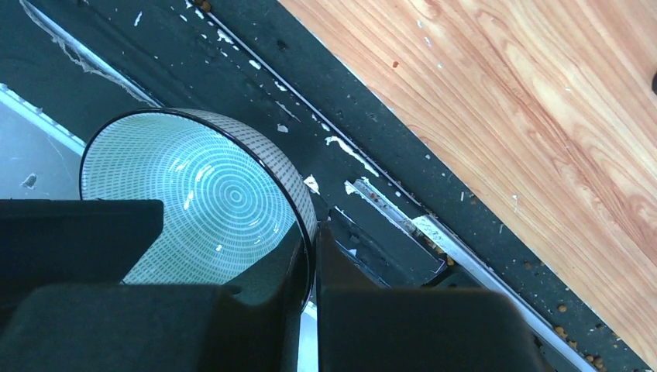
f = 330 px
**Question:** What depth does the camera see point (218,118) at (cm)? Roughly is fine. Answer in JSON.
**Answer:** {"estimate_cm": 12}

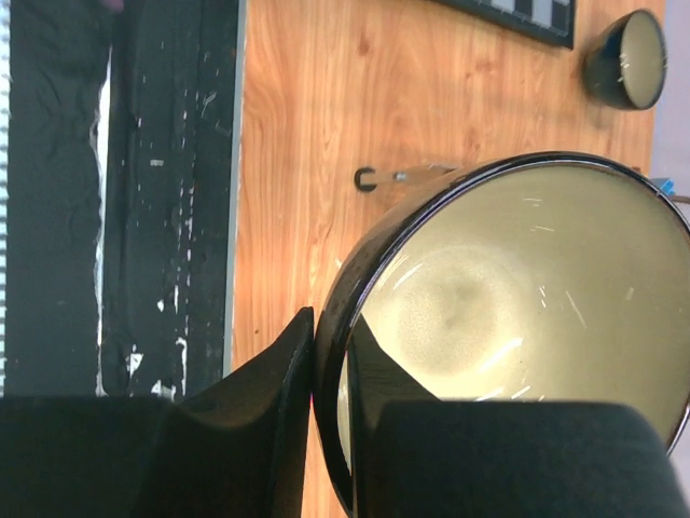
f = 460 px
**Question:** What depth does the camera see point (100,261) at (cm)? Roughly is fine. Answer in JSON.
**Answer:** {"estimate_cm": 32}

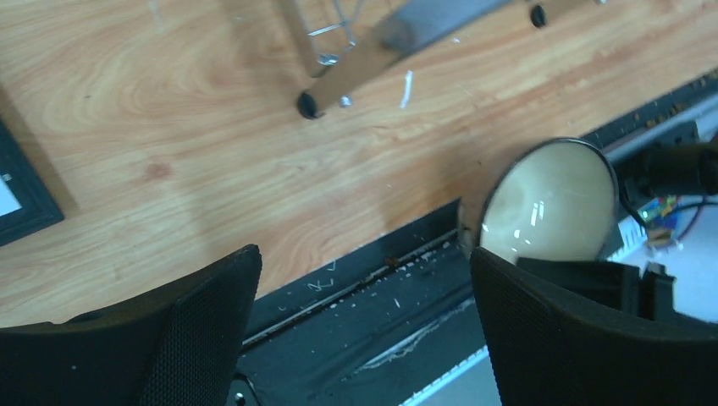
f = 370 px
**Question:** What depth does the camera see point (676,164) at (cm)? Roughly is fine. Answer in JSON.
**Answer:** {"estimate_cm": 40}

